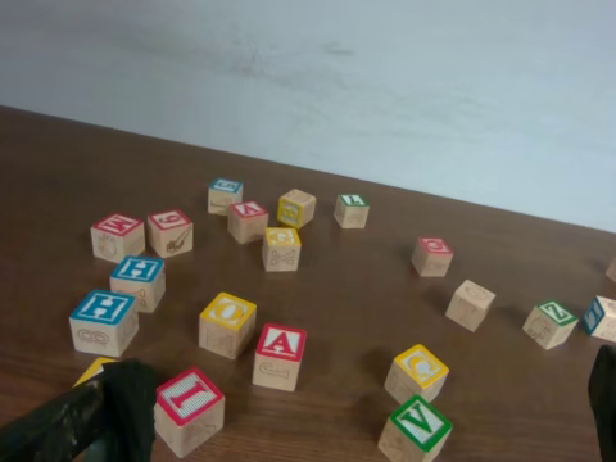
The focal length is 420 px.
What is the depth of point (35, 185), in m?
0.437
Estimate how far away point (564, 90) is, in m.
0.560
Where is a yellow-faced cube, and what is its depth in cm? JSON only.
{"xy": [417, 374], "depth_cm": 28.8}
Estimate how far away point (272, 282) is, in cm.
38.4
